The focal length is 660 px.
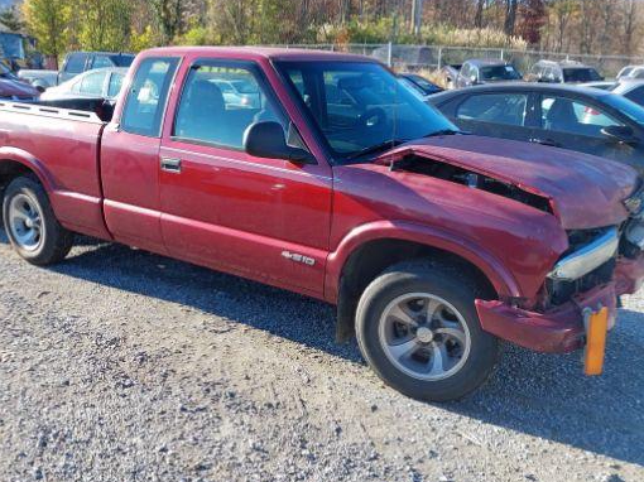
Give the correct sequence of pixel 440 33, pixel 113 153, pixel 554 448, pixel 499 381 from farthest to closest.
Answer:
pixel 440 33 > pixel 113 153 > pixel 499 381 > pixel 554 448

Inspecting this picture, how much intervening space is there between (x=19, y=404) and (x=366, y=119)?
2695 millimetres

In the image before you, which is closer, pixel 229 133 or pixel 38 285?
pixel 229 133

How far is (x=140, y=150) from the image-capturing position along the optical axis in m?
4.59

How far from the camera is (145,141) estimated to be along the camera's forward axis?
4.59m

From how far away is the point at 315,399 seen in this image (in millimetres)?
3660

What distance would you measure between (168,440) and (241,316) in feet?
5.21

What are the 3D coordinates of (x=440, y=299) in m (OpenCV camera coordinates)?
(0.62, 0.31, 3.51)

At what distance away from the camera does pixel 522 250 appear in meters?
3.24

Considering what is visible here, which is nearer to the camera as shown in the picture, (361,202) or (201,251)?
(361,202)

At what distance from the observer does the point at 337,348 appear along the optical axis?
431cm

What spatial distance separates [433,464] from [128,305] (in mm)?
2674

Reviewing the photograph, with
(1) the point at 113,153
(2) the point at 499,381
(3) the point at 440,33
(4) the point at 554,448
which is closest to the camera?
(4) the point at 554,448

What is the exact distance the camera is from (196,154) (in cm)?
433

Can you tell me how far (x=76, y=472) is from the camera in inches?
116

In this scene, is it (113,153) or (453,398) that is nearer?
(453,398)

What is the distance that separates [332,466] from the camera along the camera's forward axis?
3.08 m

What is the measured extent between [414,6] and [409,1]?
11.0 m

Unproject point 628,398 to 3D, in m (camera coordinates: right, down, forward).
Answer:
(1.74, 0.89, 3.81)

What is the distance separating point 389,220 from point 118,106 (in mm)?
2406

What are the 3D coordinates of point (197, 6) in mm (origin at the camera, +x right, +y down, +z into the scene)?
(-7924, -14911, 41630)

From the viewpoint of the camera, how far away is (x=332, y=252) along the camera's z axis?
3840 millimetres

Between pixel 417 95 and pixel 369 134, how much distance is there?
3.22 ft
